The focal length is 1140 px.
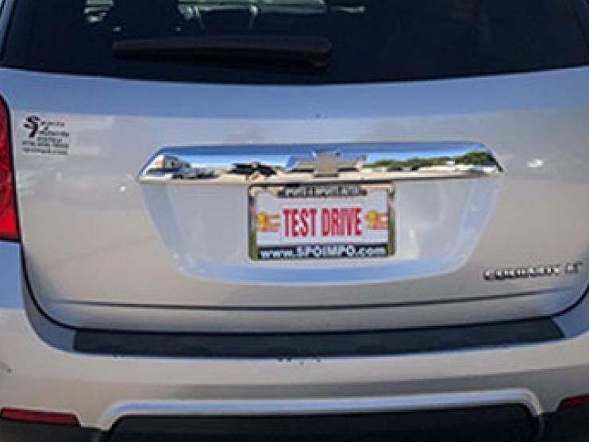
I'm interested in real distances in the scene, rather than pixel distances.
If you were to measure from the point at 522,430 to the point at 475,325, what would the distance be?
293mm

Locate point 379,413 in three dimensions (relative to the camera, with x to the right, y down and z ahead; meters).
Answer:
(0.20, 0.46, 2.75)

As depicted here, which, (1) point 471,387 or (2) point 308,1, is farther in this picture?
(2) point 308,1

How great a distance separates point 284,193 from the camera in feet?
8.96

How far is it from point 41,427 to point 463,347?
1.05 meters

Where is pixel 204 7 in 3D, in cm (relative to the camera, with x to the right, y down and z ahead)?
(-28, -67, 355)

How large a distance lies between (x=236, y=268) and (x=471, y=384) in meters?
0.64

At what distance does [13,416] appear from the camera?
111 inches

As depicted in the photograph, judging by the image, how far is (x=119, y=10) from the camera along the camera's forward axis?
9.65 feet

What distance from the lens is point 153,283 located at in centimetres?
274

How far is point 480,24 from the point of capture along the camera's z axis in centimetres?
293

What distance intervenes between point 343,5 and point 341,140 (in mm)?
432

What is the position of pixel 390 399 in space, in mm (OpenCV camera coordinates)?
(230, 429, 2744)

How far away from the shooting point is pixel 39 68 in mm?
2762

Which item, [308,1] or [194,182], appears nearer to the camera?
[194,182]

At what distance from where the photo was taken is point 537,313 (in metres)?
2.89

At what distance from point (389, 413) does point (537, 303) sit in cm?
48

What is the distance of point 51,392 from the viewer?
274cm

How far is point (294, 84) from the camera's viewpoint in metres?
2.74

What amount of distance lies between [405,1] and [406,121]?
395 millimetres

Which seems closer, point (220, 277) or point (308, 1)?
point (220, 277)
